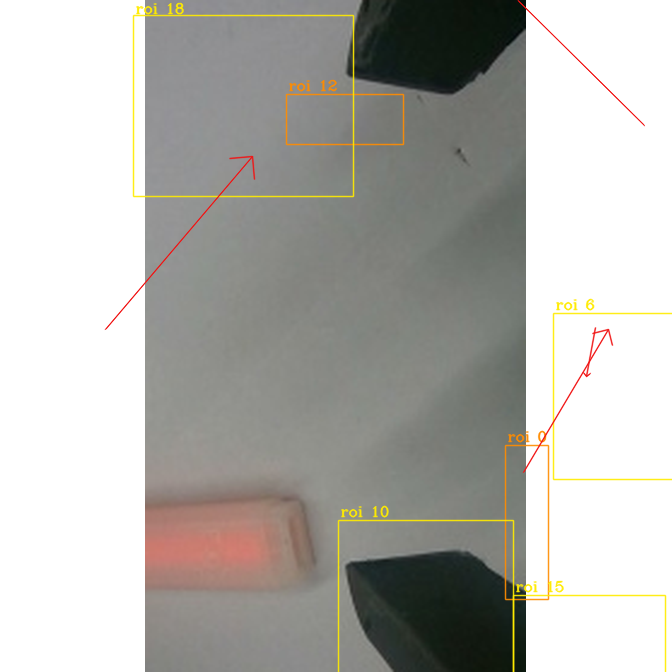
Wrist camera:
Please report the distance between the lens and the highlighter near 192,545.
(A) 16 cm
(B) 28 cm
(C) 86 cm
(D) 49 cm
A
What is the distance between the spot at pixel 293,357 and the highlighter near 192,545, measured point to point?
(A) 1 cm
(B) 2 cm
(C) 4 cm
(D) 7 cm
D
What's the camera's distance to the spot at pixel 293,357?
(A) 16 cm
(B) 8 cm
A
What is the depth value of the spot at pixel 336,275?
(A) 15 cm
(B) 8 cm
A
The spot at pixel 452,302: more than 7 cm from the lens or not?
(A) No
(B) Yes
B
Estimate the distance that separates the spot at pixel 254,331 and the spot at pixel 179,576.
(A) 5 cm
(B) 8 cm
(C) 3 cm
B
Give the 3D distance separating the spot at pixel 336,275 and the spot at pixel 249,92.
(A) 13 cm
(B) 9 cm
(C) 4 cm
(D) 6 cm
D
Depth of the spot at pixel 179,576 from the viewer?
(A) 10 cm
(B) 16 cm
B
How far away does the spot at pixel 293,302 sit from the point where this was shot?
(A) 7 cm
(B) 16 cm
B
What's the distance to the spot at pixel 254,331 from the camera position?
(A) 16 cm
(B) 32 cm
A
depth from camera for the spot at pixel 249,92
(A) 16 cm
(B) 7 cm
A
